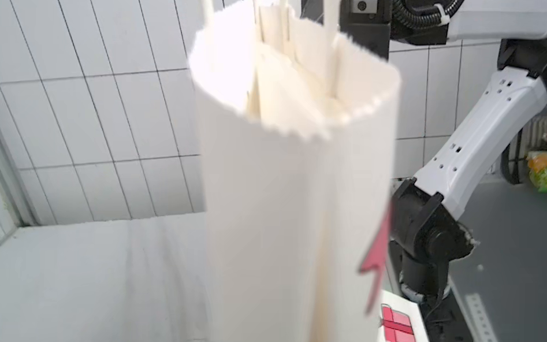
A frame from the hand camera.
**Question:** Is the spot at pixel <458, 30> in front of the spot at pixel <518, 317>, as seen from the camera? Return JSON.
**Answer:** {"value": true}

**Question:** What is the depth separation between the spot at pixel <19, 326> and the spot at pixel <61, 266>, the farther of the two (inches)? Return JSON.
**Answer:** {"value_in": 4.0}

**Question:** camera to the spot at pixel <32, 263> distance pls
In inches, please. Return JSON.
**Answer:** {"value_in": 28.4}

**Question:** what is distance between the spot at pixel <458, 30> and the spot at pixel <61, 266>
In inches, please. Return JSON.
**Answer:** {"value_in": 27.1}

**Question:** Along the viewing direction, how far away is the spot at pixel <182, 283> (inches)? Return JSON.
**Answer:** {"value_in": 24.4}

